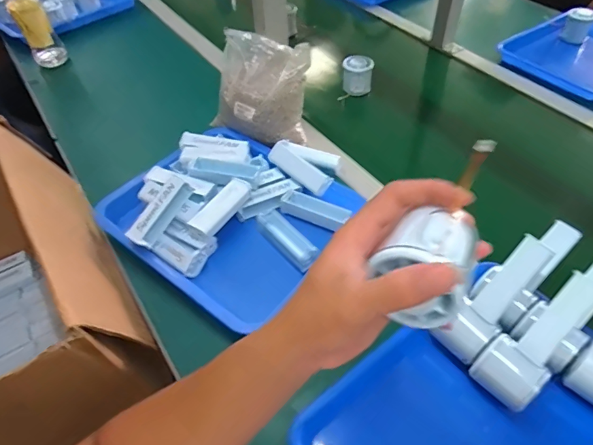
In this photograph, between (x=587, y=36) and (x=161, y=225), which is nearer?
(x=161, y=225)

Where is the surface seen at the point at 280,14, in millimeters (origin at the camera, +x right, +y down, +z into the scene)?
(-26, -334, 702)

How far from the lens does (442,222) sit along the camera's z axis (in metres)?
0.258

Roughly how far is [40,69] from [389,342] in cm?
96.7

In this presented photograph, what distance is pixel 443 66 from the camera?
103.5 cm

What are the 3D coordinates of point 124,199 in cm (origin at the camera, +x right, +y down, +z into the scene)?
(-25.3, -3.4, 65.5)

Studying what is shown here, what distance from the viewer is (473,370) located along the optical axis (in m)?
0.445

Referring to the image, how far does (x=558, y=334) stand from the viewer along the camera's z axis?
16.60 inches

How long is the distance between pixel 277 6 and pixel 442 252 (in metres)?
0.584

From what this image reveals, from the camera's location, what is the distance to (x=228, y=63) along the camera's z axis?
2.319 ft

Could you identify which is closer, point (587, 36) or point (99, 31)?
point (587, 36)

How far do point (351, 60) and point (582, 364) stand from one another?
643 millimetres

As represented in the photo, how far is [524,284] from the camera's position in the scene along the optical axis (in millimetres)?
449

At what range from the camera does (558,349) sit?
1.451 feet

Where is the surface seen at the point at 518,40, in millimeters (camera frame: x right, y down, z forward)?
(525, -430, 1004)

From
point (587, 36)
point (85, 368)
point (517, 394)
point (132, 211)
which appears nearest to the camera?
point (517, 394)

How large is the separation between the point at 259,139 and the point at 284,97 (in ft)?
0.254

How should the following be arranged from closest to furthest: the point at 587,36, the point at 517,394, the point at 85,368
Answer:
the point at 517,394, the point at 85,368, the point at 587,36

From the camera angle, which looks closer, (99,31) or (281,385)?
(281,385)

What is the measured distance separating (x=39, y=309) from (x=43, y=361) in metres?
0.388

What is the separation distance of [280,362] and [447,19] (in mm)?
928

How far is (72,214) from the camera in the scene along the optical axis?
606 mm

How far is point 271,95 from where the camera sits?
68.8cm
